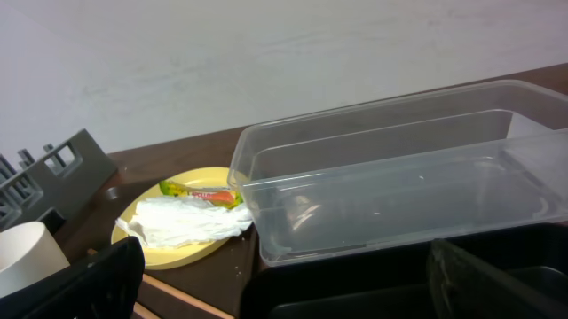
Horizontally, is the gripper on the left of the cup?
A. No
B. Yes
A.

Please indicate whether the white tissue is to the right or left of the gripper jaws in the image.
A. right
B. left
B.

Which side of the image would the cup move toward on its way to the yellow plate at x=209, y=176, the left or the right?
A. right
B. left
A.

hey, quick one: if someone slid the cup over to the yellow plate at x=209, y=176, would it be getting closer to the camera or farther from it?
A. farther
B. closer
A.

